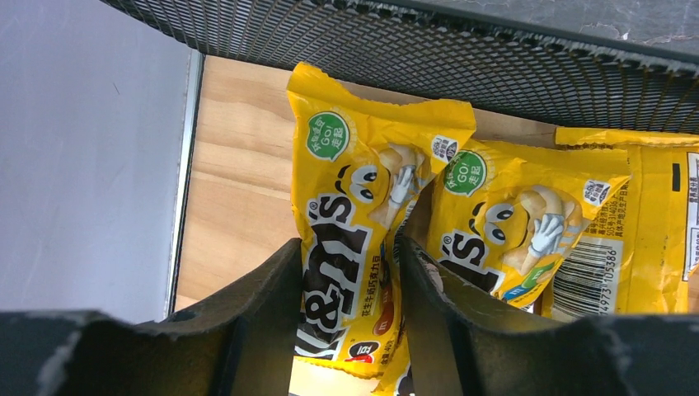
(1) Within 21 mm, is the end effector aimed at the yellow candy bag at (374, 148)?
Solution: No.
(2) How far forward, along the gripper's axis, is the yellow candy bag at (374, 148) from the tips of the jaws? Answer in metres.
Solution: 0.007 m in the pointing direction.
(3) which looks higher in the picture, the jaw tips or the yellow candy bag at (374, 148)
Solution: The yellow candy bag at (374, 148) is higher in the picture.
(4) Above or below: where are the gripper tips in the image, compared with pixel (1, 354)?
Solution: In the image, the gripper tips are above pixel (1, 354).
